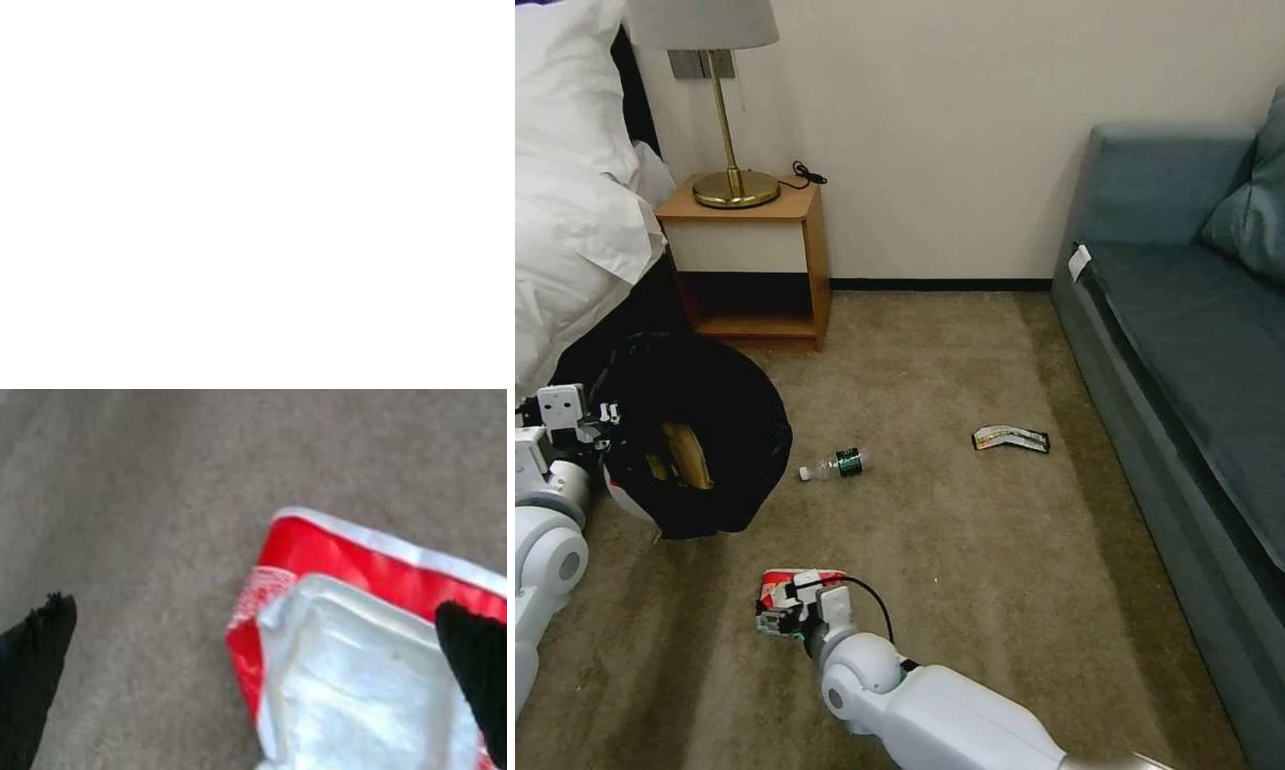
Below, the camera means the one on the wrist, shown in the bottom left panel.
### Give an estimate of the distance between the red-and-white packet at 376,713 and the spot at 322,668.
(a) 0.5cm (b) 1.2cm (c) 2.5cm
c

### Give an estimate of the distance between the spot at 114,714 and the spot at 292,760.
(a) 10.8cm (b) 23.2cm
a

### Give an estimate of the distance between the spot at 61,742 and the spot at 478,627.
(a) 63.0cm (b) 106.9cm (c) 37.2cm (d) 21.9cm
d

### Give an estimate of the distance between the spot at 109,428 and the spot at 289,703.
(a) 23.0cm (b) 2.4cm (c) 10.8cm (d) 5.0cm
a

